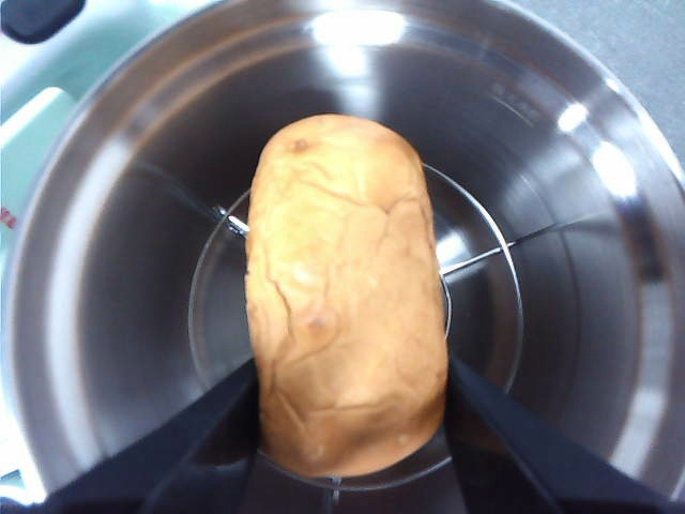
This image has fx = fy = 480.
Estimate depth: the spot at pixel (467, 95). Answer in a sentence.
It's roughly 136 mm from the lens.
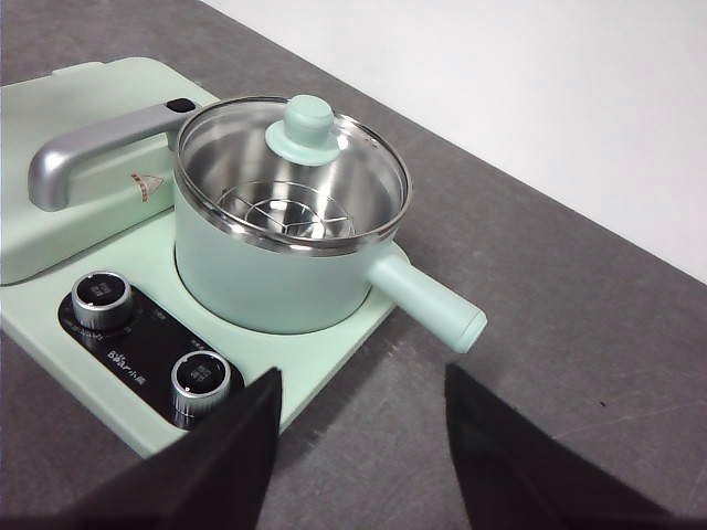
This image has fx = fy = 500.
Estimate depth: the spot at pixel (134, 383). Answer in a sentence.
It's roughly 291 mm from the lens.
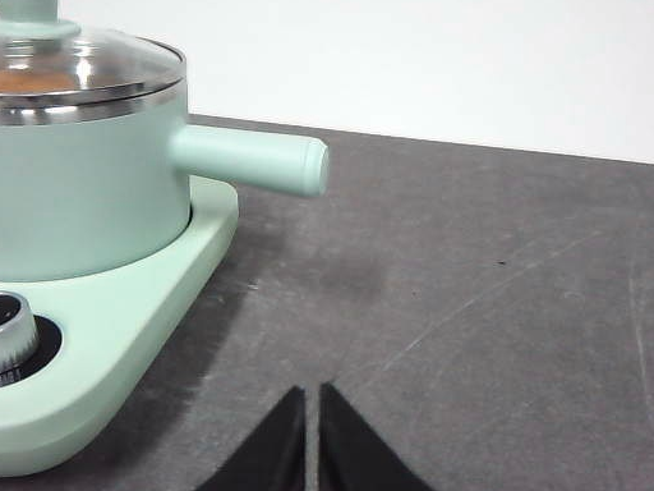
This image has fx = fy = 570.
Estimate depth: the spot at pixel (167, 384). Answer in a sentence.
It's roughly 306 mm from the lens.
